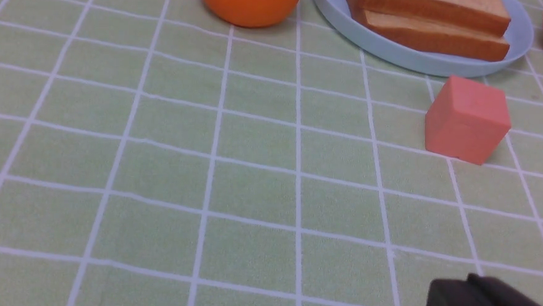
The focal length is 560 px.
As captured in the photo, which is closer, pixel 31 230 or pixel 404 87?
pixel 31 230

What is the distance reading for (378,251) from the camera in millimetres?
283

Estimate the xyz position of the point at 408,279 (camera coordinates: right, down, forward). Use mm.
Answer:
(68, 63, 276)

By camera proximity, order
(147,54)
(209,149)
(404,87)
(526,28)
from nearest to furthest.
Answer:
(209,149), (147,54), (404,87), (526,28)

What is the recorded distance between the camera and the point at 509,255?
1.000ft

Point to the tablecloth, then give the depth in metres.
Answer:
(160, 198), 0.270 metres

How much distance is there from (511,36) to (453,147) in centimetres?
16.5

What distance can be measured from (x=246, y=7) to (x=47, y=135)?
0.527ft

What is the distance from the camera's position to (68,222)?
24.7 centimetres

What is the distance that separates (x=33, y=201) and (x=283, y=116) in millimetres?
151

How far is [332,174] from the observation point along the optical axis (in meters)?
0.313

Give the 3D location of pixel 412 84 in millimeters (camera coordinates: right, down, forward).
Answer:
(98, -47, 395)

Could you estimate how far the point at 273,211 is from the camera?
0.282m

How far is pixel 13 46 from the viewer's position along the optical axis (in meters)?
0.318

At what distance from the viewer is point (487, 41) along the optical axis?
426 mm

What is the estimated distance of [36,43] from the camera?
0.325 metres

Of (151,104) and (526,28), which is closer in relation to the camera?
(151,104)

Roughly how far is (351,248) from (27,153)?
0.166 meters
